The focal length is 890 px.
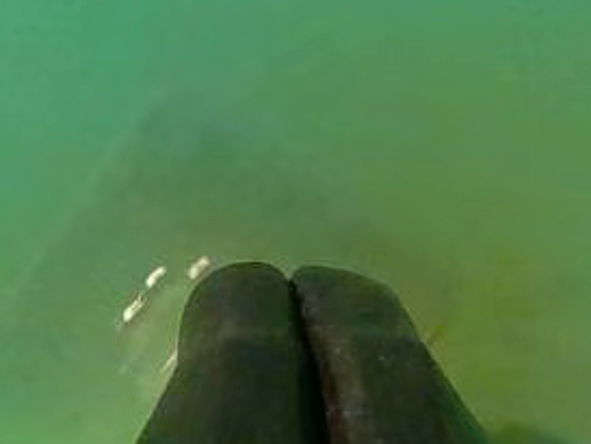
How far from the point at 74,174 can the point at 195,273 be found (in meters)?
0.019

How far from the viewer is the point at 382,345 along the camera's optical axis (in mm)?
76

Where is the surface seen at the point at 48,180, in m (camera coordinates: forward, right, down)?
(0.107, -0.030, -0.005)

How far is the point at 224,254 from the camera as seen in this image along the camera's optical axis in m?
0.111

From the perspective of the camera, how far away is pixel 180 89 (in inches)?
4.19

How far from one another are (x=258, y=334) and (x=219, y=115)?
0.125 feet

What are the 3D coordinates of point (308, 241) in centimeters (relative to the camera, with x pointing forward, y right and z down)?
(11.1, 0.1, 0.2)

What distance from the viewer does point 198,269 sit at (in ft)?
0.363

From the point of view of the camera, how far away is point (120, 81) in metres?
0.105

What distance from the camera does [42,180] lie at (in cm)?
10.7

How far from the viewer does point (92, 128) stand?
0.349 ft

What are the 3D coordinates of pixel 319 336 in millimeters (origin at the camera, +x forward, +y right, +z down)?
(79, 2, 10)

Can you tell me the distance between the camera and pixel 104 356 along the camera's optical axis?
0.370ft

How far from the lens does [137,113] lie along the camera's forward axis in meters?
0.106
